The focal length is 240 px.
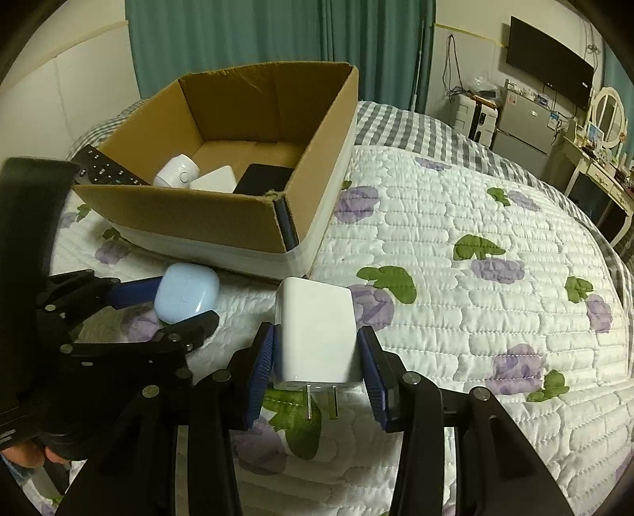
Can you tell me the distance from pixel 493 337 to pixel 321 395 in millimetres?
110

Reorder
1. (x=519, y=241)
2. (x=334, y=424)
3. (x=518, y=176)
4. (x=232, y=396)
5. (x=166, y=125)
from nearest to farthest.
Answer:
(x=232, y=396) → (x=334, y=424) → (x=519, y=241) → (x=166, y=125) → (x=518, y=176)

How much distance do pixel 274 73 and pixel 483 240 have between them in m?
0.255

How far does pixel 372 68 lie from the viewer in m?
1.468

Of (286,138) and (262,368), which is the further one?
(286,138)

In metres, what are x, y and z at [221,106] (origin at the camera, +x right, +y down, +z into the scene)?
(-0.116, -0.195, 0.233)

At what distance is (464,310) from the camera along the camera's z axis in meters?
0.134

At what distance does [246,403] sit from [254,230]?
0.259 feet

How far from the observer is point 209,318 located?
0.144 metres

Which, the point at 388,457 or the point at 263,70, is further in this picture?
the point at 263,70

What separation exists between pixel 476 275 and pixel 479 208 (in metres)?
0.086

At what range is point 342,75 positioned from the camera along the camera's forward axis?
175 millimetres

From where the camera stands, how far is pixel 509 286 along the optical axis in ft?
0.448

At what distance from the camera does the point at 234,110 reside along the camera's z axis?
23.8 centimetres

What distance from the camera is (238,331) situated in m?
0.159

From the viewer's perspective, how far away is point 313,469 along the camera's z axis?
3.88 inches

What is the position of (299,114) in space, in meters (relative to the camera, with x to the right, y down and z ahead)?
(-0.019, -0.167, 0.231)

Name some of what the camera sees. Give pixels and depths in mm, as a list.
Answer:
- white charger (315, 334): 106 mm
